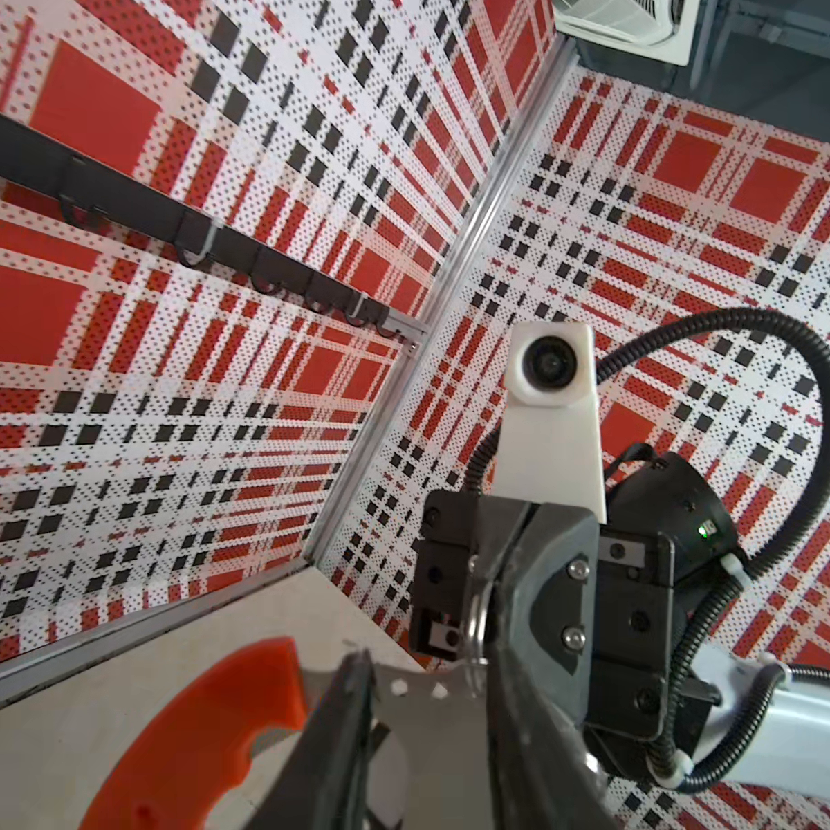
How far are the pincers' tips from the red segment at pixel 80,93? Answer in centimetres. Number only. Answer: 38.9
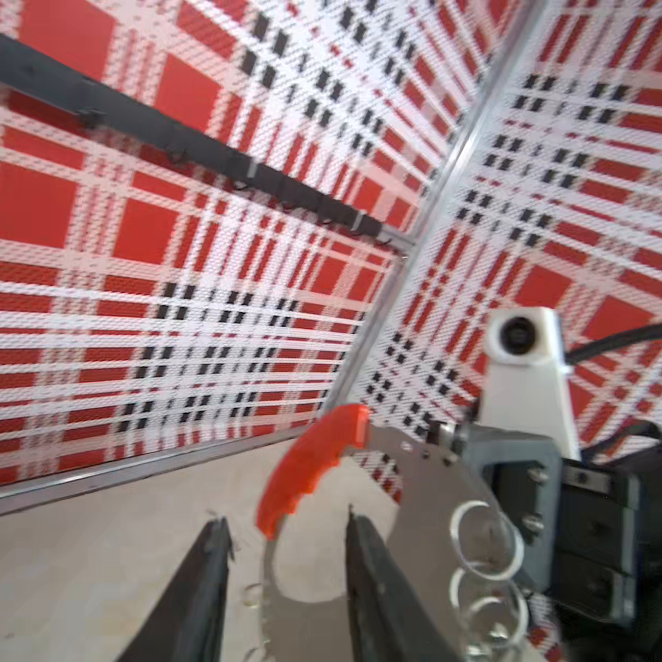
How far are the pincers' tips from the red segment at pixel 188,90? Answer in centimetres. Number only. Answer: 42.7
